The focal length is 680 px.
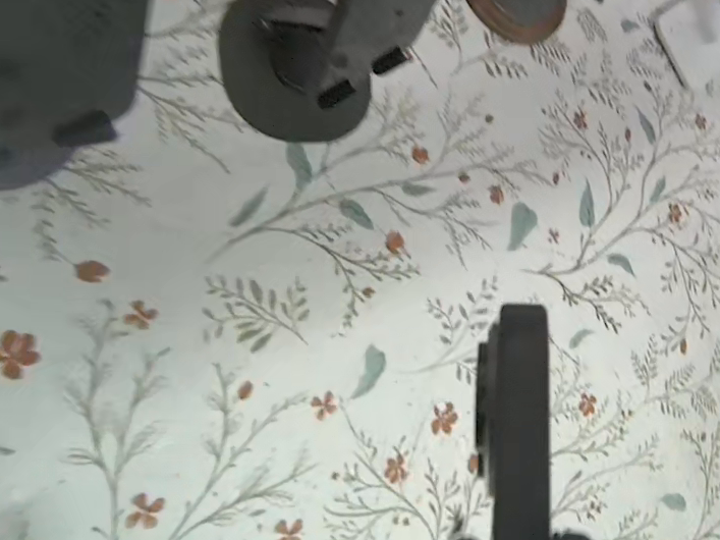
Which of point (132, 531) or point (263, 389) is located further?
point (263, 389)

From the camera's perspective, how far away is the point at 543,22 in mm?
448

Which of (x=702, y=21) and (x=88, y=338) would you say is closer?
(x=88, y=338)

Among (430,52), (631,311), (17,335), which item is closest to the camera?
(17,335)

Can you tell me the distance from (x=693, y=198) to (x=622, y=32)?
136 millimetres

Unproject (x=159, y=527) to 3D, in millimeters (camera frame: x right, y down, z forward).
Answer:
(-77, 98, 330)

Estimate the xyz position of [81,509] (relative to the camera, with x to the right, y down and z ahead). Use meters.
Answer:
(-0.103, 0.087, 0.321)

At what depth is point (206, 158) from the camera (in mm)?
358

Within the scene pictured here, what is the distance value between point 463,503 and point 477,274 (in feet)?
0.39

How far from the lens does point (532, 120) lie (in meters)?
0.44

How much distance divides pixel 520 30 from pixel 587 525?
0.984 ft

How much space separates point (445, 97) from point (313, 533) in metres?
0.23

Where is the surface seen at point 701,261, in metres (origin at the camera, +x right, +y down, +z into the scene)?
(0.263, -0.004, 0.488)

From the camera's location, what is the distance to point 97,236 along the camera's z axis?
336mm

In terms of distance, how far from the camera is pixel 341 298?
374mm

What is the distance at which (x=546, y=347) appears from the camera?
10.0 cm

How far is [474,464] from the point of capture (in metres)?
0.39

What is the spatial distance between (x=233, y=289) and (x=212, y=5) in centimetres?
13.7

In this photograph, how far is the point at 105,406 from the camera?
12.95 inches

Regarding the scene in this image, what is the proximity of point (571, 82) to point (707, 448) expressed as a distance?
10.50 inches

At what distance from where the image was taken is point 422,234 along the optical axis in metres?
0.40

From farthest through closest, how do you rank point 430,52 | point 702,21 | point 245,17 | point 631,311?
point 702,21
point 631,311
point 430,52
point 245,17
